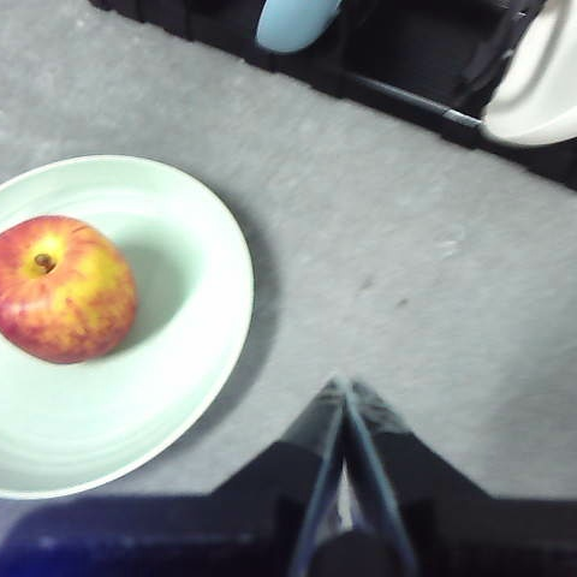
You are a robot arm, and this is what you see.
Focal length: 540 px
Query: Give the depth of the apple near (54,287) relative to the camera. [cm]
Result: 25.0 centimeters.
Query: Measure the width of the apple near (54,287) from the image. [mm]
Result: 76 millimeters.
